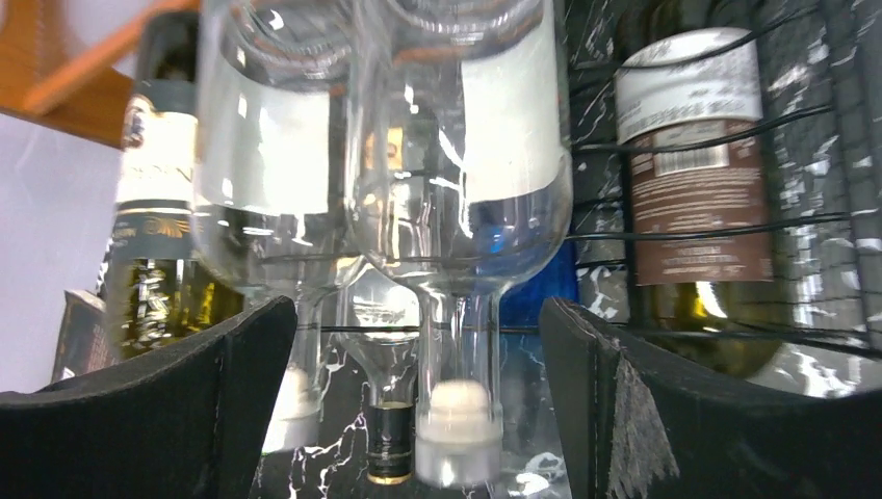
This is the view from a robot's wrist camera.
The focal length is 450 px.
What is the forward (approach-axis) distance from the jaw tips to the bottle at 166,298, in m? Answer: 0.054 meters
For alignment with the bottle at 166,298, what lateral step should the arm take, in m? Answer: left 0.137 meters
